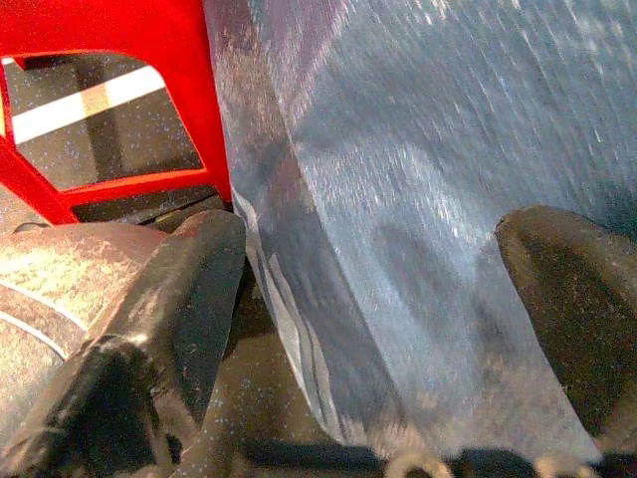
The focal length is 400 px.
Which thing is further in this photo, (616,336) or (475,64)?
(475,64)

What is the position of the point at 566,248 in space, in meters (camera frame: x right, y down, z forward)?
(0.049, 0.003, 0.077)

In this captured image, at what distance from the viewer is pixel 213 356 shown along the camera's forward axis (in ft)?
0.238

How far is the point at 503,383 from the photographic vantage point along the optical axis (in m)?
0.124

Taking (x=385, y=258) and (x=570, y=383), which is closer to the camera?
(x=570, y=383)

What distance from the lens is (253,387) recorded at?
60.4 centimetres

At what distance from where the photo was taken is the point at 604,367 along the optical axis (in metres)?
0.068

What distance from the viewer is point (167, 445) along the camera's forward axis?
6.3 cm

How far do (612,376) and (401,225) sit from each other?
84 millimetres

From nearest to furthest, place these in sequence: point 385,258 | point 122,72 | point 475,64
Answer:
point 475,64 < point 385,258 < point 122,72

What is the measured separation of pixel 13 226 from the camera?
635 millimetres

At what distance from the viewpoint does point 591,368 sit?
0.071m

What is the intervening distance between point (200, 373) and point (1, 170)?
1.810ft

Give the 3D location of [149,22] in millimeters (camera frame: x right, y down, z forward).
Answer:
(-135, -171, 324)

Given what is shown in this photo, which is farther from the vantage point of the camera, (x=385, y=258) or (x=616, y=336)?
(x=385, y=258)

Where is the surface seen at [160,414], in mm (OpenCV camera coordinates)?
(-24, 28, 62)

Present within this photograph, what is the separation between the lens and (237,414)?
602 millimetres

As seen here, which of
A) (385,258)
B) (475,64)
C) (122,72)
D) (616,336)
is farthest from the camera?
(122,72)

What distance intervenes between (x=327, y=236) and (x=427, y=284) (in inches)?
2.35

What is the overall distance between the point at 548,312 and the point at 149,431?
78 millimetres

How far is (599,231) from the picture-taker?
76 mm

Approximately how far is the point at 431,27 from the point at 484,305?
0.080 meters

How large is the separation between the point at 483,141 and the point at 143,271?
88 millimetres
